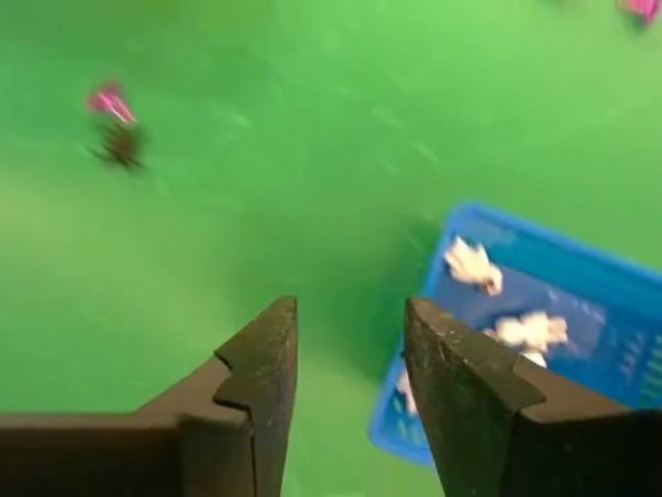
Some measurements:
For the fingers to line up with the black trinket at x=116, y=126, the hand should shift 5 in to the left.
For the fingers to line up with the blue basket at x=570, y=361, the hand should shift 5 in to the right.
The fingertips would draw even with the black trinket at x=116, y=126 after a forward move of 6 in.
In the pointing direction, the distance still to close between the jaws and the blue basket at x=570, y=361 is 4 in.
